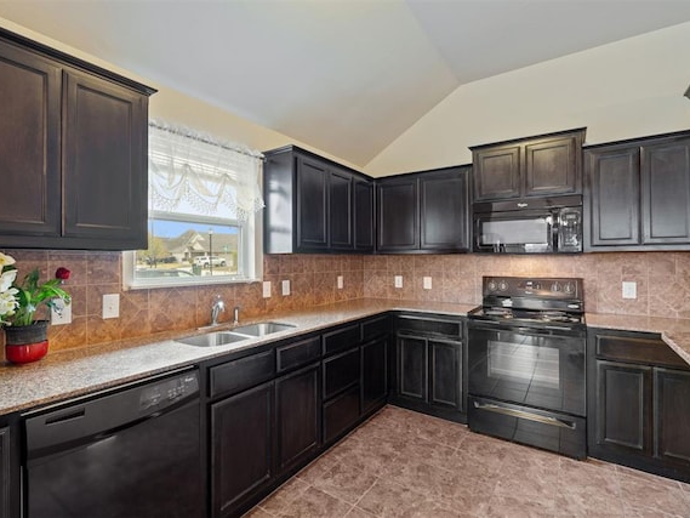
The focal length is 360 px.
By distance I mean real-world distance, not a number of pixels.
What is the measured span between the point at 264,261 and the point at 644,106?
3.39 meters

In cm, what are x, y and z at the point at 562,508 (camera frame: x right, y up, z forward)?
(126, -145, 211)

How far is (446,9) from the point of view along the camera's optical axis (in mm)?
2617

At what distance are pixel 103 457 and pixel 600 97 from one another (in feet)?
13.9

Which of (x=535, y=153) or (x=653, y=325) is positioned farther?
(x=535, y=153)

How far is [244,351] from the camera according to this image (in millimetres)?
1972

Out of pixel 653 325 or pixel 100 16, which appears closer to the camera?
pixel 100 16

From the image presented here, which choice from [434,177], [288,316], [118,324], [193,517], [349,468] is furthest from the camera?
[434,177]

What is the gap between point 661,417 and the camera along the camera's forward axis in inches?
95.5

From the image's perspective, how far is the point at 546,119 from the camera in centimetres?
340

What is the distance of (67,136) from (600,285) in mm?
3918

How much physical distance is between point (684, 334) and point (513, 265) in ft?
4.74

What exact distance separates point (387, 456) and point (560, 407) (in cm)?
136

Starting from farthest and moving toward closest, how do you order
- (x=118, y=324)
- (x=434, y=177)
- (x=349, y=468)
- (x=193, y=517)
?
(x=434, y=177)
(x=349, y=468)
(x=118, y=324)
(x=193, y=517)

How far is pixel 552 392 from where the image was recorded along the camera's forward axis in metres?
2.78

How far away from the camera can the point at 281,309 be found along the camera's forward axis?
10.5 ft

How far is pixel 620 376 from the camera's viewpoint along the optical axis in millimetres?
2554

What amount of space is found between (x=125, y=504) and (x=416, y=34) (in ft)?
11.3

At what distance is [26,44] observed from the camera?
147 centimetres

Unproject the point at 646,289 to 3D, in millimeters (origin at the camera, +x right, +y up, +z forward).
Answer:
(2473, -249, 3002)

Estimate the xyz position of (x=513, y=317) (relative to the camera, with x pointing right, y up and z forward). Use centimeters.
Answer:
(139, -48, 300)

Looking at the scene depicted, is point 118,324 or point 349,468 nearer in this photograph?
point 118,324

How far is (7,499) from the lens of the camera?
115 cm
